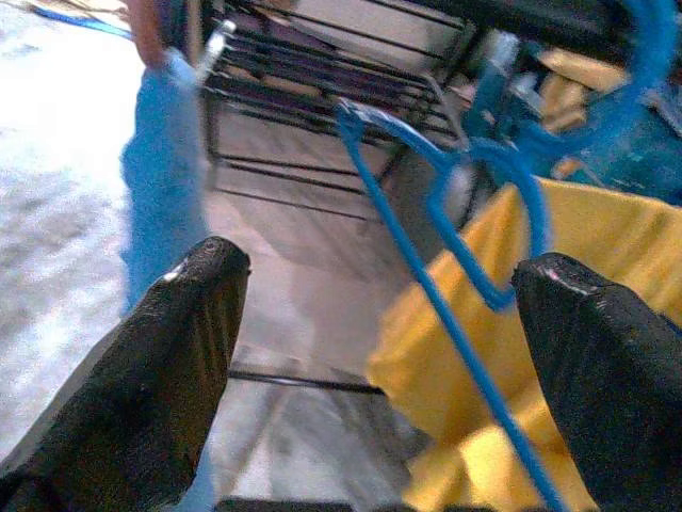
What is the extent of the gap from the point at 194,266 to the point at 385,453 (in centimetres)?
84.6

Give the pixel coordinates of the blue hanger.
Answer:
(421, 271)

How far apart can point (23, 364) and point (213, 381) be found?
878 mm

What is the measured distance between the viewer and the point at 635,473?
0.07 m

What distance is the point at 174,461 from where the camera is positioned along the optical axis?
69 millimetres

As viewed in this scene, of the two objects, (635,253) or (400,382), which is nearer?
(635,253)

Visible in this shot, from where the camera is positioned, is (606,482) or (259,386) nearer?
(606,482)

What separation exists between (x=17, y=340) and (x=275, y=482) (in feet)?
1.74

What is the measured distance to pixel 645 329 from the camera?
0.219ft

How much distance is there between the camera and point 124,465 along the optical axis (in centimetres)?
6.1

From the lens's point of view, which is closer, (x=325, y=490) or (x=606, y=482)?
(x=606, y=482)

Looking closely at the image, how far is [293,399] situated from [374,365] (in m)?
0.36

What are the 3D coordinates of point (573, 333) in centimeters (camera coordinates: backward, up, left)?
(-7.7, -1.4, -4.1)

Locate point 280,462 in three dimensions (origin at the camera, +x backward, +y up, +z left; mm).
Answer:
(-764, -366, 107)

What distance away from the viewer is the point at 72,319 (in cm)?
84.3

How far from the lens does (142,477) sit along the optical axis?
0.06 metres

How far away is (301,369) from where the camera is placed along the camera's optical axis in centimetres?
91.5

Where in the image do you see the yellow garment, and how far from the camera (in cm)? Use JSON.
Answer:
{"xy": [620, 241], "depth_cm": 32.1}

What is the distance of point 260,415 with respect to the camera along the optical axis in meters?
0.83
